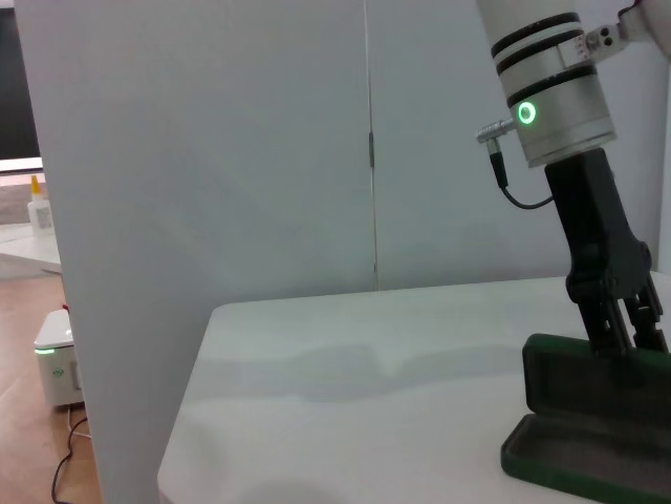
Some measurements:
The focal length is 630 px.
* **the spot at pixel (74, 230) depth (from camera):** 769 millimetres.
* **lens-to-spot at pixel (499, 206) distance:** 834 millimetres.
* **depth reading for the spot at pixel (284, 294):** 822 millimetres.
* **distance from camera to the spot at pixel (41, 265):** 1072 millimetres.
* **the spot at pixel (50, 416) z-depth:** 1662 millimetres.
* **real distance the spot at pixel (284, 294) to the spot at pixel (499, 206):** 304 millimetres.
* **larger camera distance the spot at pixel (636, 138) or the spot at pixel (35, 19):** The spot at pixel (636, 138).
